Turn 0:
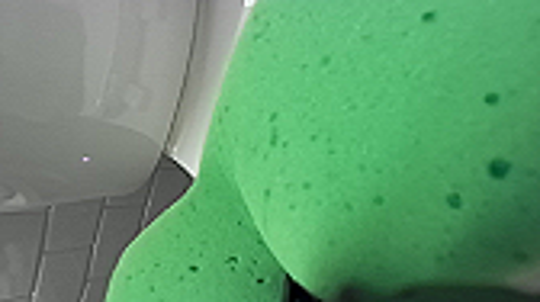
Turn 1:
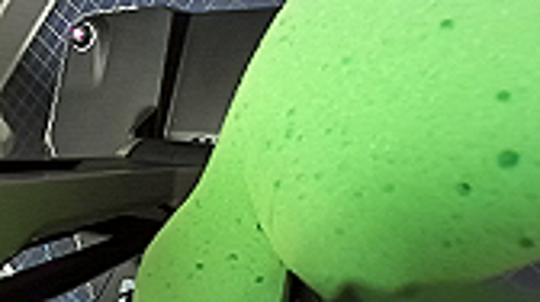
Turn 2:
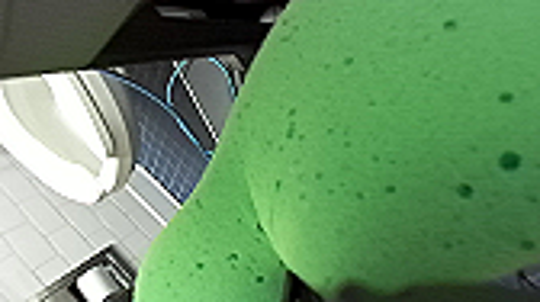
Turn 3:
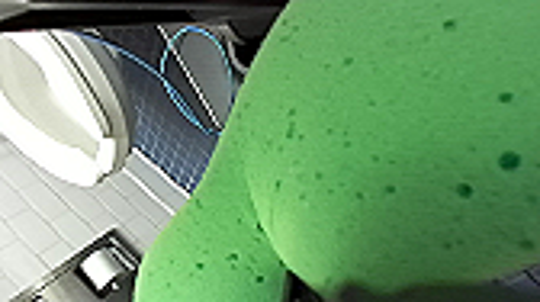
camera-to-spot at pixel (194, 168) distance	109.9 centimetres
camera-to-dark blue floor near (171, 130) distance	106.3 centimetres
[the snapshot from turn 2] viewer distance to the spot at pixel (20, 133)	71.7 centimetres
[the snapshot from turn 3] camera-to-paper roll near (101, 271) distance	88.8 centimetres
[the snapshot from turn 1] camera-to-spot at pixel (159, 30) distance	49.4 centimetres
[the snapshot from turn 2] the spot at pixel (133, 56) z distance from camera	12.1 centimetres
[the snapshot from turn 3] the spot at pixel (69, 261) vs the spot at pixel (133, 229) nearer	The spot at pixel (69, 261)
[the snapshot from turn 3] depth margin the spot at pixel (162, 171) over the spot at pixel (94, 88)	65.0 centimetres
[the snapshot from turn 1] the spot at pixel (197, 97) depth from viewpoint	49.2 centimetres
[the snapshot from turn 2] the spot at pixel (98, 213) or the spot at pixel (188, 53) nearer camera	The spot at pixel (188, 53)
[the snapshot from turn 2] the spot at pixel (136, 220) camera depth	108.3 centimetres
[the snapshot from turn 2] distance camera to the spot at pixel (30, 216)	97.7 centimetres
